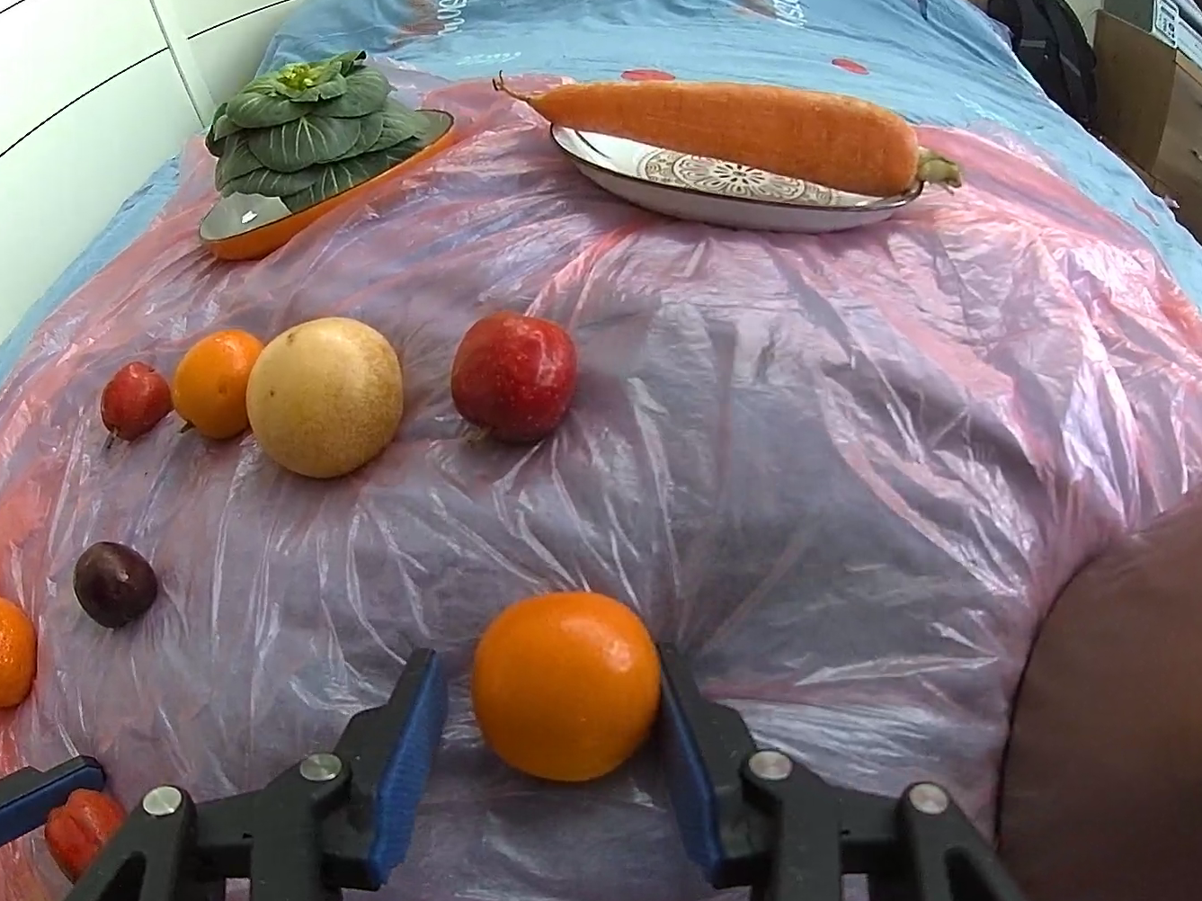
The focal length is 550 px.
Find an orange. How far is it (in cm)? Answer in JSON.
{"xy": [565, 685], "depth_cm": 9.3}
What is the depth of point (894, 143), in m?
0.163
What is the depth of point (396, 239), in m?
0.208
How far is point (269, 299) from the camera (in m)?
0.206
